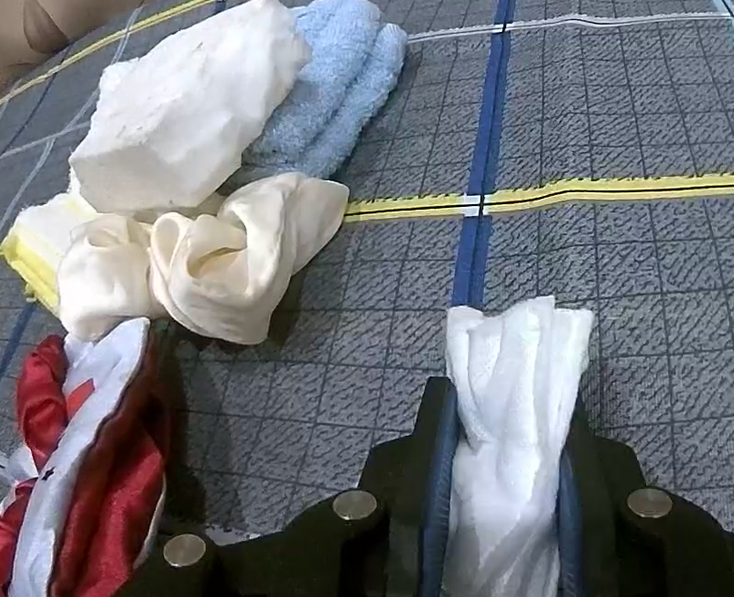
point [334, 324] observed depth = 6 in
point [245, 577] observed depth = 3 in
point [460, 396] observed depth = 4 in
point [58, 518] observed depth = 4 in
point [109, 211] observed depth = 7 in
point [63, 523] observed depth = 4 in
